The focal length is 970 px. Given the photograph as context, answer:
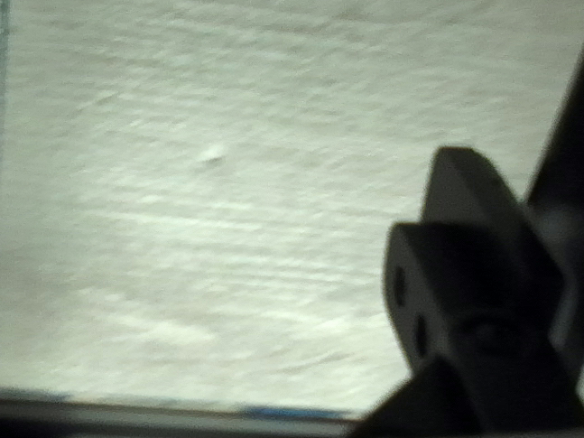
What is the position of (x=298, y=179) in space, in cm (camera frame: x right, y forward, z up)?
(0.1, 30.8, 1.2)

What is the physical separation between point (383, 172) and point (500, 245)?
0.178 meters

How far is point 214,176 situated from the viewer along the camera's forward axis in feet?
0.987

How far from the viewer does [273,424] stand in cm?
35.1

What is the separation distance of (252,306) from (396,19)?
0.341 feet

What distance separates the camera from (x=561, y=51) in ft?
1.006

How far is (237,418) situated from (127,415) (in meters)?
0.039

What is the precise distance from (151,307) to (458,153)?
17.7 centimetres

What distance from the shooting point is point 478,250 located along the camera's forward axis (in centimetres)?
14.1

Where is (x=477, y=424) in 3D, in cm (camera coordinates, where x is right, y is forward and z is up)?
(2.0, 11.0, -2.3)

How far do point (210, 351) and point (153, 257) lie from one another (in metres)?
0.043

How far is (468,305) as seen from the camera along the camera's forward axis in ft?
0.439

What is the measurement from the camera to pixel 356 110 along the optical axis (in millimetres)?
301

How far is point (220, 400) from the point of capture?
0.342 metres

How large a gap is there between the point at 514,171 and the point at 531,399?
216mm

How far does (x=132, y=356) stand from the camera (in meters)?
0.326

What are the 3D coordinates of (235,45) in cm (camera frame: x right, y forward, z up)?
(-1.7, 28.3, 5.0)

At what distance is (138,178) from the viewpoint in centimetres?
29.6
